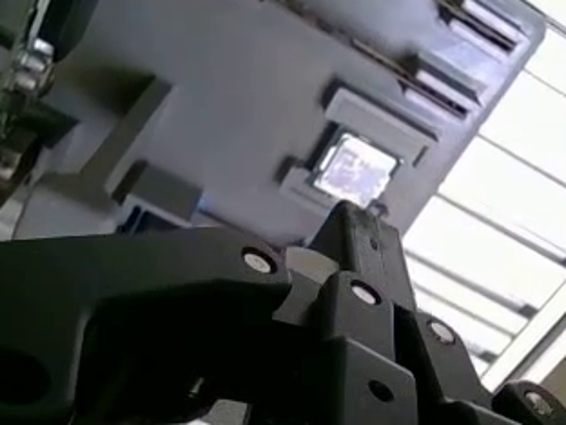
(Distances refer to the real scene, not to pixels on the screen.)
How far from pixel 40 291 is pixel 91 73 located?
295mm

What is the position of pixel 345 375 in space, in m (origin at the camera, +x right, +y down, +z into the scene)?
(0.008, 0.020, 0.089)

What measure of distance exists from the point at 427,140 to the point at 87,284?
285 millimetres

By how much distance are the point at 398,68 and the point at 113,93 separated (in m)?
0.140

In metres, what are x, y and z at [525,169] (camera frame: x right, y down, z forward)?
(0.128, -0.022, 0.375)

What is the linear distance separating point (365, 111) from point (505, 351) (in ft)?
0.600

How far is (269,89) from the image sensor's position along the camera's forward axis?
1.173 feet

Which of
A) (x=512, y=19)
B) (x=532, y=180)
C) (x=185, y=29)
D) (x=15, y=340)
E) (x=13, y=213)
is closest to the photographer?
(x=15, y=340)

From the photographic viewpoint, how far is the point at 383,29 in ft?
1.117

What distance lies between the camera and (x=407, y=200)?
0.378m

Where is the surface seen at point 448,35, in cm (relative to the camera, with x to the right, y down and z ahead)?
(7.8, -8.3, 33.9)

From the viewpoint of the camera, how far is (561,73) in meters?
0.351

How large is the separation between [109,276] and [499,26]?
0.873 ft

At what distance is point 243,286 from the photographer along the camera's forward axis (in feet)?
0.341

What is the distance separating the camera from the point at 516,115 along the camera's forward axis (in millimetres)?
362

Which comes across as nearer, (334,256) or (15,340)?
(15,340)

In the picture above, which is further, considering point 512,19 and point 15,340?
point 512,19

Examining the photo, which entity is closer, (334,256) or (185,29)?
(334,256)

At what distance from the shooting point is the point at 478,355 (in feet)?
1.421

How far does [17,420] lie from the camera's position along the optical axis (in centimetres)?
6.6

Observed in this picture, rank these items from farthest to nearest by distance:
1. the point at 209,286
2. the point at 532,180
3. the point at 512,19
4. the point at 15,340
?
1. the point at 532,180
2. the point at 512,19
3. the point at 209,286
4. the point at 15,340

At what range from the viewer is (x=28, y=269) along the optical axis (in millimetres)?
86

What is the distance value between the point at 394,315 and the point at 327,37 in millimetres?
241
